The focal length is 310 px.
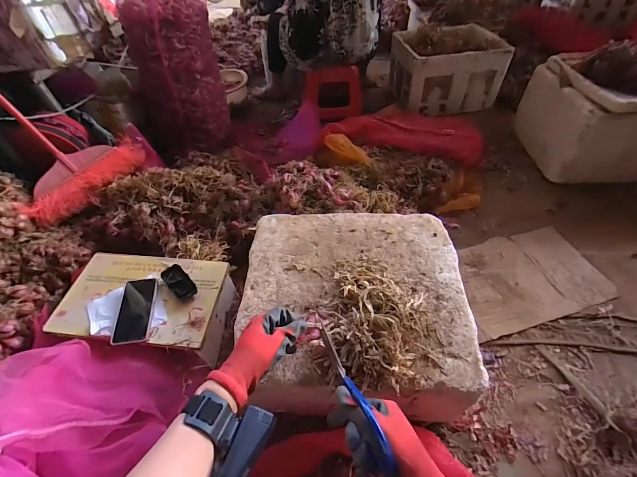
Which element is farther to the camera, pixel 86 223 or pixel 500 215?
pixel 500 215

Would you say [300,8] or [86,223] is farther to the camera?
[300,8]

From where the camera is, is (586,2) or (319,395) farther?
(586,2)

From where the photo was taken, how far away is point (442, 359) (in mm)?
536

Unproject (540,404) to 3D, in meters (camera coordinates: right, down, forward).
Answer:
(0.541, 0.405, 0.766)

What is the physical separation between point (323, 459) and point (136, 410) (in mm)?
402

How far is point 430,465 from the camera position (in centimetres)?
33.4

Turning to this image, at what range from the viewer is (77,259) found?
0.901 meters

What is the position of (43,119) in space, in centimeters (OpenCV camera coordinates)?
(-93.9, -40.7, 107.5)

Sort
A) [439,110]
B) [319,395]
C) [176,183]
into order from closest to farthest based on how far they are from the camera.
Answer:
[319,395] → [176,183] → [439,110]

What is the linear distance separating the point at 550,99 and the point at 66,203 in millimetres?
1806

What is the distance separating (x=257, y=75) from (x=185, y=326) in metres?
2.104

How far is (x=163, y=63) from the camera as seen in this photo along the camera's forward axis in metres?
1.197

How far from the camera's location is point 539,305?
931mm

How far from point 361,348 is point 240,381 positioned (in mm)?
190

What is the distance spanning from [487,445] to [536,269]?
574mm

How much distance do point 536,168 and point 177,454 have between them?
1.646 meters

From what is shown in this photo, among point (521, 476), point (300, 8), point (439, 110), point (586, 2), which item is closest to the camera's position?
point (521, 476)

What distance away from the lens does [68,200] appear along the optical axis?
1032mm

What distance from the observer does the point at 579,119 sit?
1093 millimetres

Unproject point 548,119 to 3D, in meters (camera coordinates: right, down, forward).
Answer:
(0.918, -0.476, 1.254)

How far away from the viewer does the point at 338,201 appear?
912mm

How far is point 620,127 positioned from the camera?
1041 mm
